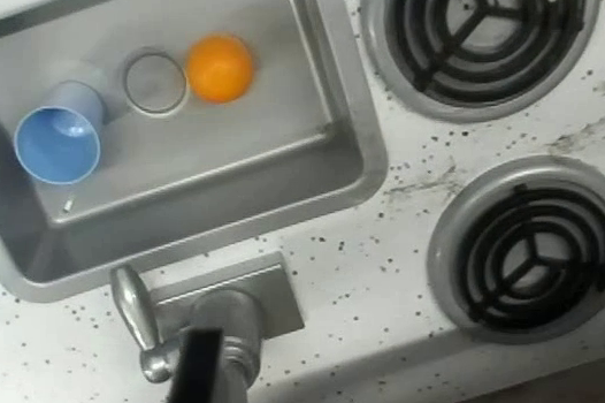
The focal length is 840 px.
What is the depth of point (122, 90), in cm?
54.1
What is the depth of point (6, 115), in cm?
54.3
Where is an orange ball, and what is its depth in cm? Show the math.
Position in the image: (221, 63)
Edges: (185, 69), (253, 69)
Size in pixels = 253 - 185 = 68 px
Real size ≈ 4.1 cm
Depth = focal length * real size / size in pixels = 840 * 4.1 / 68 = 50.6 cm
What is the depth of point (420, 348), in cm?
56.5
